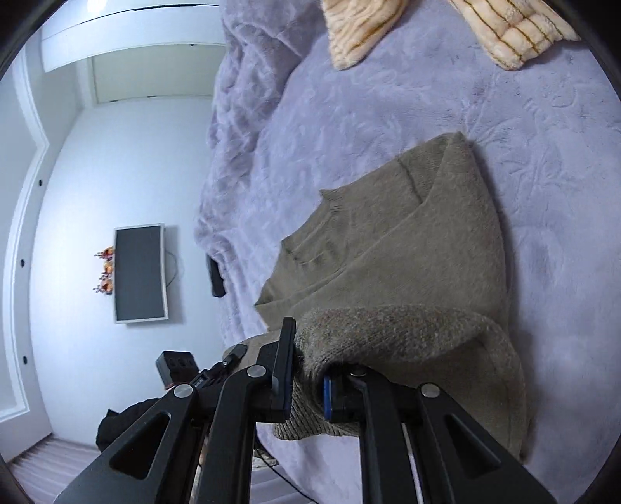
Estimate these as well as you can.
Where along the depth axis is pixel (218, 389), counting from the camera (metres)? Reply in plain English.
The camera sees pixel (218, 389) at a depth of 0.073 m.

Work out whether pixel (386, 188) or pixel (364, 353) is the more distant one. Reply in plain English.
When pixel (386, 188) and pixel (364, 353) are compared by camera distance, the farther is pixel (386, 188).

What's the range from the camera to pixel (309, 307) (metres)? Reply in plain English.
From the look of it, pixel (309, 307) is 0.316 m from the camera.

